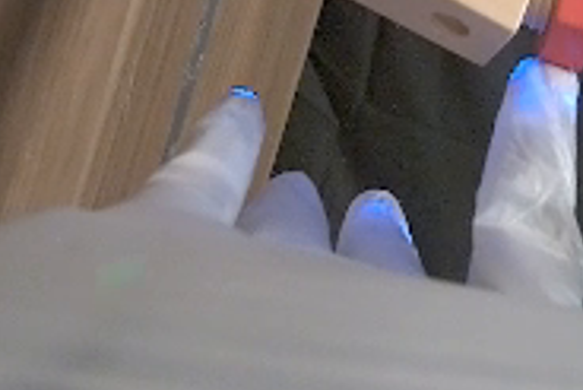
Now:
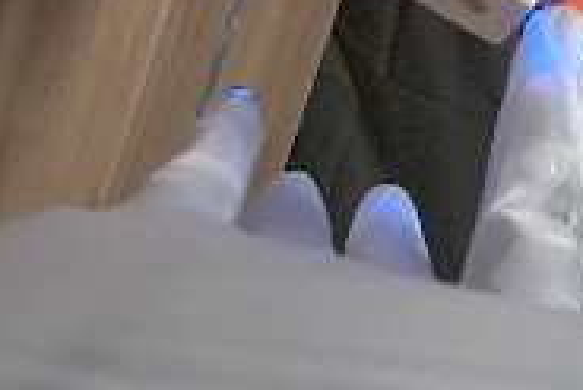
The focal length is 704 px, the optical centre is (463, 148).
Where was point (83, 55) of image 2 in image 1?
[33, 109]
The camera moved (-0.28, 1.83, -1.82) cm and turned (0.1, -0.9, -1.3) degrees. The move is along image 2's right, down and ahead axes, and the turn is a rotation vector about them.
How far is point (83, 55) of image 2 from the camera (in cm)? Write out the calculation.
In image 1: (33, 109)
Lens distortion: small, but non-square pixels can throw off triangulation
Estimated depth ≈ 28.4 cm
